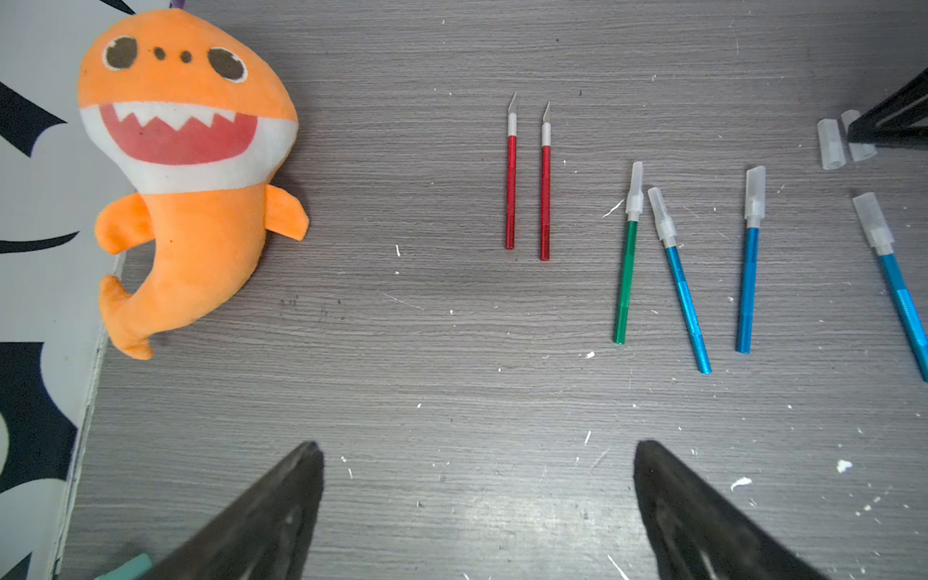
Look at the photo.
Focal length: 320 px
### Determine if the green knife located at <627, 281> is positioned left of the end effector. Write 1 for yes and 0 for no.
0

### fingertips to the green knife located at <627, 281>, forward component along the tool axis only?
The green knife located at <627, 281> is 168 millimeters ahead.

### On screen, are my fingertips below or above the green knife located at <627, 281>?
In the picture, the fingertips are below the green knife located at <627, 281>.

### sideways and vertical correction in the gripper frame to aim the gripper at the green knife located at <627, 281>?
The alignment correction needed for the green knife located at <627, 281> in the gripper's own frame is 123 millimeters right and 30 millimeters down.

